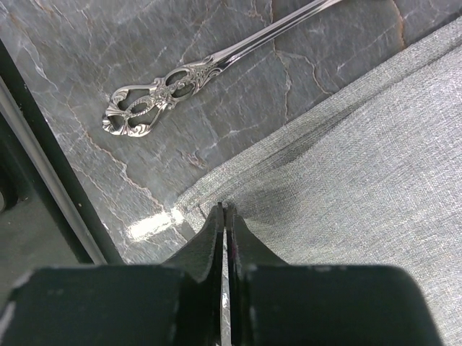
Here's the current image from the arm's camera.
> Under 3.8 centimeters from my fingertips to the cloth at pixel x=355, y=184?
nope
